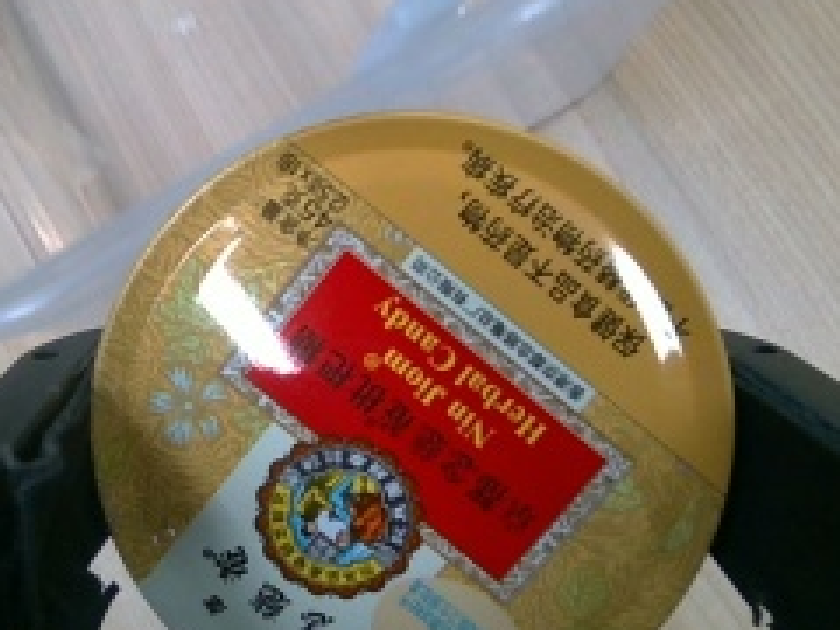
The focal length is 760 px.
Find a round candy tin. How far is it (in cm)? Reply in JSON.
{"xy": [414, 404], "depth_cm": 7.4}
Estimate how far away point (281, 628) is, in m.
0.077
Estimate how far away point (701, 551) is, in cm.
7.5
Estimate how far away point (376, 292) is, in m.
0.073
